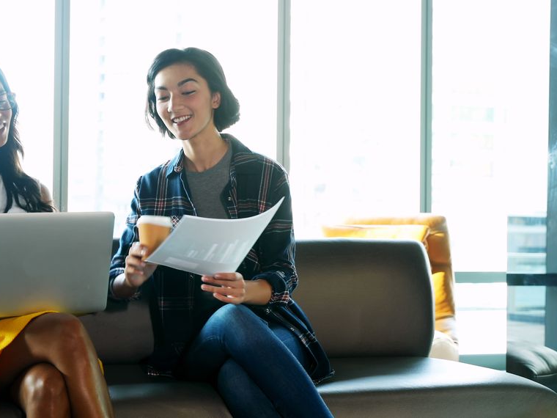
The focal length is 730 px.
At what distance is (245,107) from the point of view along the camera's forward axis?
4.10m

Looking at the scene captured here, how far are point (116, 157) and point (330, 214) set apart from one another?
1.26 metres

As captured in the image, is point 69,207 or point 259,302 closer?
point 259,302

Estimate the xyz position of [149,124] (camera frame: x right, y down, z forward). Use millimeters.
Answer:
(-378, -248, 2133)

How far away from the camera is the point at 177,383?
71.2 inches

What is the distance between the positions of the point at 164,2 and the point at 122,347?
2479 millimetres

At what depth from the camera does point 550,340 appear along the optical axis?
2.68 m

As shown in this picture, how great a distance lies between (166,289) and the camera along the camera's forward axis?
1939 mm

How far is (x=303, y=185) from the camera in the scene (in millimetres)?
4214

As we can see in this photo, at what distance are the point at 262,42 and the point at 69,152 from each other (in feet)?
4.02

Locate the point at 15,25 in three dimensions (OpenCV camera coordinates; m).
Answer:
(-1.33, -0.93, 3.67)

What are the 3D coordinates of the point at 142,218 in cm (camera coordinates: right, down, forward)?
(-29, 2, 157)

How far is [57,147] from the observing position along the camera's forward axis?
3.70m

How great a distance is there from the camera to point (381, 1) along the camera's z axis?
14.2 feet

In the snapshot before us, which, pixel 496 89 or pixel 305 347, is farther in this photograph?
pixel 496 89

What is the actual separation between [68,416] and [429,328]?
1256mm

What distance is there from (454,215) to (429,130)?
1.68ft

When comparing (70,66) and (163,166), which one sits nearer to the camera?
(163,166)

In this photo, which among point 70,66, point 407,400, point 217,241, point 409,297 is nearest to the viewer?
point 217,241

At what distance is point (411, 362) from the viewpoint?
216 cm

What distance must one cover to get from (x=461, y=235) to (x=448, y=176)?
1.14ft

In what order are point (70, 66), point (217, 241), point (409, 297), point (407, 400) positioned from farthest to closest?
point (70, 66)
point (409, 297)
point (407, 400)
point (217, 241)

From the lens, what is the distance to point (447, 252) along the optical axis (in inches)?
119
